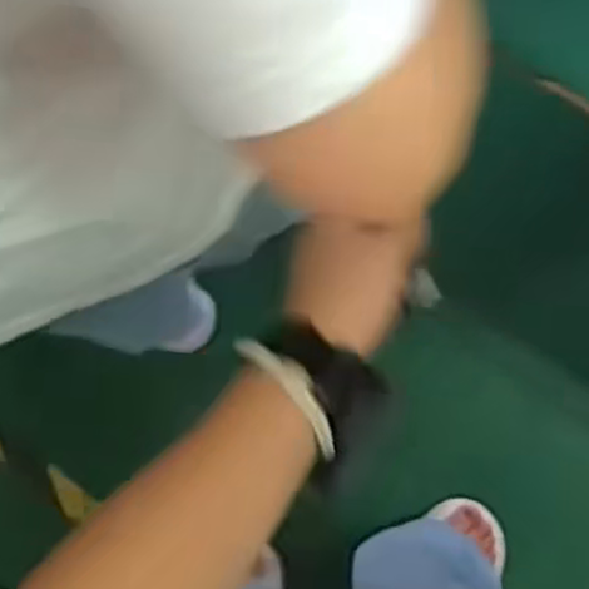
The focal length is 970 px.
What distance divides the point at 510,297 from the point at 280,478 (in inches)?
41.57

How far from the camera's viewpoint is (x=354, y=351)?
503 millimetres

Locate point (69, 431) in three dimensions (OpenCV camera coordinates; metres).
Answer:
(-0.332, 0.202, 1.452)

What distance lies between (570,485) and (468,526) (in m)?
0.284

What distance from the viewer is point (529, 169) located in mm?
1401

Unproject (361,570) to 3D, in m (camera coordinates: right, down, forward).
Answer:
(0.086, 0.351, 1.247)

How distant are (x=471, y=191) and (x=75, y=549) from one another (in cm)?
109.7

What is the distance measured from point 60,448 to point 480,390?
25.12 inches

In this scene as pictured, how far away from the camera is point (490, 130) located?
138.4 cm

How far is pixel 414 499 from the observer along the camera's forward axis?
1492 mm

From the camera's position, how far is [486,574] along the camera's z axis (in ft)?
4.022

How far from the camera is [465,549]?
1.253 meters

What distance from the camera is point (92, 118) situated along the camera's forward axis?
444 millimetres

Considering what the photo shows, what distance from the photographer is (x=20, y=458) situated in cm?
143.0

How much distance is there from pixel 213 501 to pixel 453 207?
1054 millimetres

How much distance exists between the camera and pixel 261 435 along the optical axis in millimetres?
460

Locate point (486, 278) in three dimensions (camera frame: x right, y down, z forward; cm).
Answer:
(29.3, -2.4, 146.3)
